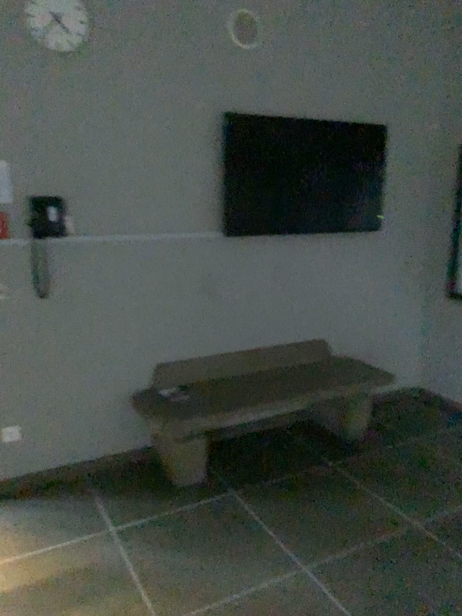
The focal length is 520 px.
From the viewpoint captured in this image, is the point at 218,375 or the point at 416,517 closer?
the point at 416,517

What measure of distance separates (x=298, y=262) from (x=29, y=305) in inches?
69.8

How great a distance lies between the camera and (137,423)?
3246mm

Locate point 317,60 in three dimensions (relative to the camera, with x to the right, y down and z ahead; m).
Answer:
(0.57, -1.56, 3.36)

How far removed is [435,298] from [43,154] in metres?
3.13

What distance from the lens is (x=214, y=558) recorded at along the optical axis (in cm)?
241

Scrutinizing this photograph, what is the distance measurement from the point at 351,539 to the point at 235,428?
2.80 feet

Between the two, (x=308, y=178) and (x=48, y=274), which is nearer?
(x=48, y=274)

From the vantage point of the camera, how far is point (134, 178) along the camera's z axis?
297 cm

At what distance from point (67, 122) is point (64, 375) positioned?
55.0 inches

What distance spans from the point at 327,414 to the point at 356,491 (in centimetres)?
74

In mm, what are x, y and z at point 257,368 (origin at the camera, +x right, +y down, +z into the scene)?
(186, 453, 3506)

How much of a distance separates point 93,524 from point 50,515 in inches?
10.2

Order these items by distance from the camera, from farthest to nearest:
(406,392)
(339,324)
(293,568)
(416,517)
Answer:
(406,392), (339,324), (416,517), (293,568)

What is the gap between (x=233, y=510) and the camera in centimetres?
277

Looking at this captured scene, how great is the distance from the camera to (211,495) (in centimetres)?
289

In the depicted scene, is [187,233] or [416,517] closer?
[416,517]

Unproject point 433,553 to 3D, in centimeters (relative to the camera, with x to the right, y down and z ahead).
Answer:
(95, 118, 243)

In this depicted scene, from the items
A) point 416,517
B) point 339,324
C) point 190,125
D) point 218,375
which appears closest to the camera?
point 416,517

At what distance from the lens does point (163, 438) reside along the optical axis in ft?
9.57

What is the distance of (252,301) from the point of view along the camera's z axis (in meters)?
3.49

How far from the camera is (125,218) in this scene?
2.99 meters

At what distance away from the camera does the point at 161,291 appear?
3178 millimetres
